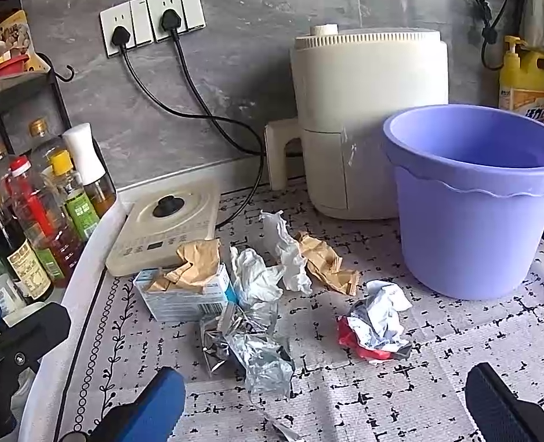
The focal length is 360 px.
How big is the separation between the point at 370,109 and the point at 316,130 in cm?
7.6

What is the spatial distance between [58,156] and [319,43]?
1.406ft

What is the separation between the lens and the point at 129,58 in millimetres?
547

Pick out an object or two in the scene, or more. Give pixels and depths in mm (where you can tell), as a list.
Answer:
- purple bucket (477, 197): 242 mm
- small foil strip (289, 433): 251 mm
- light blue carton (184, 296)

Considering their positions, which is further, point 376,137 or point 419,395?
point 376,137

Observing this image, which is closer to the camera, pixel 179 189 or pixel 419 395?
pixel 419 395

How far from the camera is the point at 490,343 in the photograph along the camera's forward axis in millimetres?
276

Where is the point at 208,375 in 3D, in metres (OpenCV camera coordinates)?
(-0.066, 0.149, 0.324)

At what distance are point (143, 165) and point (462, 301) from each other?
58.5 centimetres

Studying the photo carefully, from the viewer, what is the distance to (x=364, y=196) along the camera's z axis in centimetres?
45.7

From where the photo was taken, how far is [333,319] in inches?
13.84

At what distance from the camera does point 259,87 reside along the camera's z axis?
59.8cm

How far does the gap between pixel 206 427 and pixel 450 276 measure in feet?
0.89

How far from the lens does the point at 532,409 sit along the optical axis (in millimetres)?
65

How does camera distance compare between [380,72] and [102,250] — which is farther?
[102,250]

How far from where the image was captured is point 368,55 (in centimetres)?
36.2

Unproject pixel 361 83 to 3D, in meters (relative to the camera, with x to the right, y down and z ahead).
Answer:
(0.097, -0.161, 0.382)

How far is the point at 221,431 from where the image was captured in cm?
26.8
